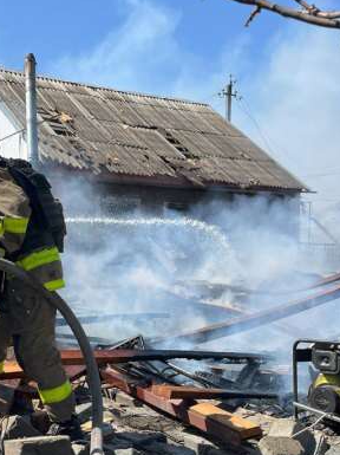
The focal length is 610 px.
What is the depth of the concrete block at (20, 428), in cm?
312.9
